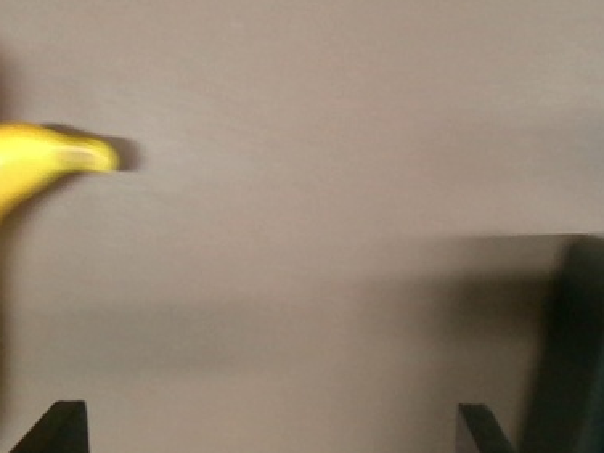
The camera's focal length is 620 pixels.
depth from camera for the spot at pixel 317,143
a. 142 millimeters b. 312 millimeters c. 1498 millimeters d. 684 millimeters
b.
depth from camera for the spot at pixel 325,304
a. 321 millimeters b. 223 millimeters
a.
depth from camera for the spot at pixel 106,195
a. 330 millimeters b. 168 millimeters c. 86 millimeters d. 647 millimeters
a.
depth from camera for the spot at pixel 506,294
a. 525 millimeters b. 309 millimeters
b.
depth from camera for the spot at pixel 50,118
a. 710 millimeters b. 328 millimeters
b.
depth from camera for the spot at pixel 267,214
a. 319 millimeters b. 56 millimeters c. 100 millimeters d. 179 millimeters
a.
